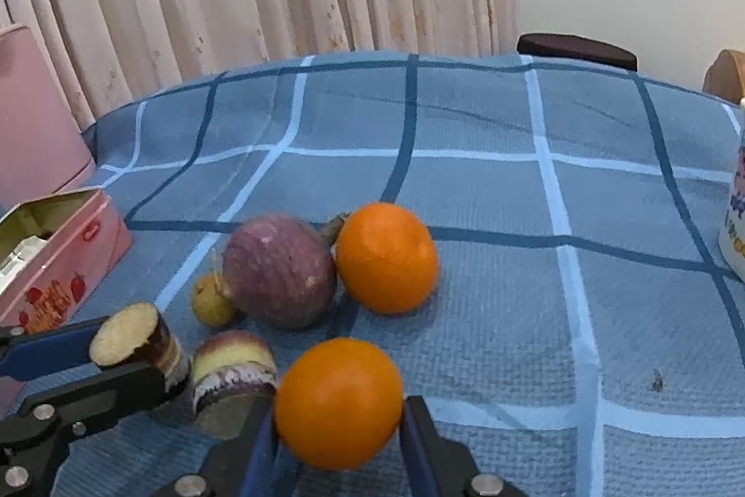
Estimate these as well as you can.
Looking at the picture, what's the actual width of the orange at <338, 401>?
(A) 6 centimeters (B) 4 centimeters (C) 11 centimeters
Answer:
B
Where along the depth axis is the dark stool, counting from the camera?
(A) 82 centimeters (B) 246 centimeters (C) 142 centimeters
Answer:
C
